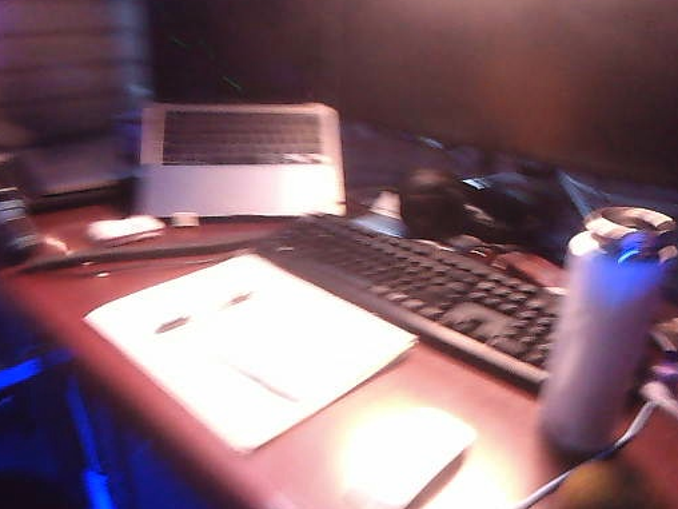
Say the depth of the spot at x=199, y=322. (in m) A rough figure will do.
0.67 m

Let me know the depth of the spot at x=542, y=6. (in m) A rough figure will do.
0.78 m

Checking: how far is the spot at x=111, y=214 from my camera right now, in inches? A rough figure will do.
38 in

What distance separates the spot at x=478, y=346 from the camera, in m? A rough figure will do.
0.61 m

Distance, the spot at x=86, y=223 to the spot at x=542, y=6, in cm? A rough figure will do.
71 cm

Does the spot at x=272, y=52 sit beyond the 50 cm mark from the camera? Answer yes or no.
yes

